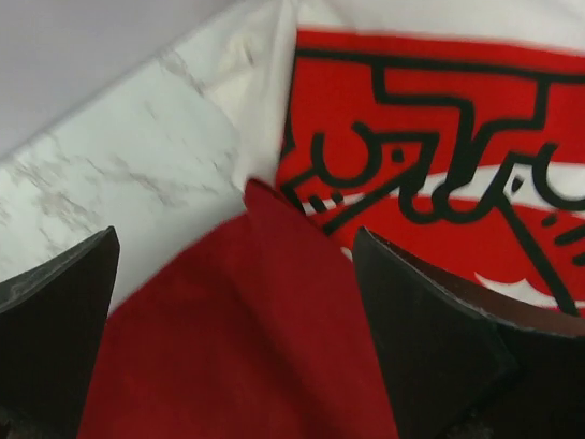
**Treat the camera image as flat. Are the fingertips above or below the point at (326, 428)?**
above

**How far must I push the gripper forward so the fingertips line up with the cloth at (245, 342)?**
42 mm

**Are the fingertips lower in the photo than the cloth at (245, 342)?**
no

